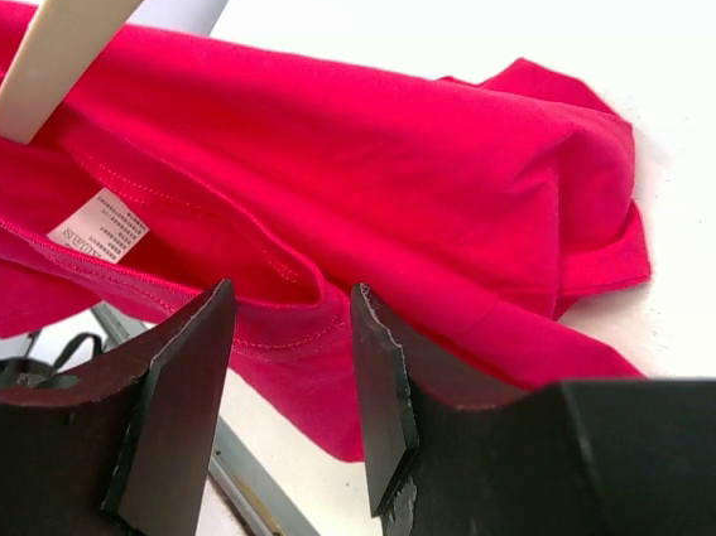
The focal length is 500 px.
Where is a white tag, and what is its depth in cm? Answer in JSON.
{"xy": [102, 230], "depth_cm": 18.0}
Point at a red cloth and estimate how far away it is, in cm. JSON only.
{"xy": [299, 177], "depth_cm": 19.2}
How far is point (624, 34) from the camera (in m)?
0.30
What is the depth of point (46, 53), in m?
0.12
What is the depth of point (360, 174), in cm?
19.6
